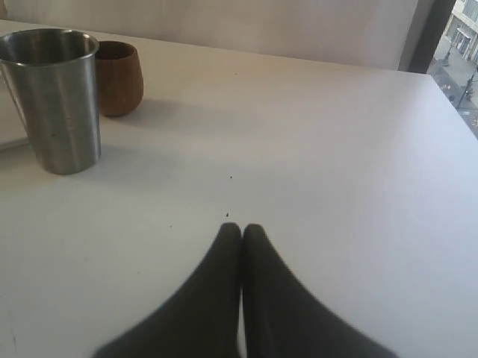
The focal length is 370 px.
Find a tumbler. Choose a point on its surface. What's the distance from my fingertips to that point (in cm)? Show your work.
Where the fingertips would meet: at (242, 267), depth ≈ 12.0 cm
Tumbler: at (54, 97), depth ≈ 30.6 cm
Ahead = object depth - fingertip depth = 30.6 - 12.0 = 18.6 cm
Right of the fingertips ≈ -15.3 cm
Down from the fingertips ≈ -8.9 cm
Total distance = sqrt(ahead^2 + right^2 + down^2) = sqrt(18.6^2 + (-15.3)^2 + (-8.9)^2) = 25.7 cm
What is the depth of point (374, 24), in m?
0.647
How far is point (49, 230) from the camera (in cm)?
30.4
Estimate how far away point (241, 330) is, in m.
0.100
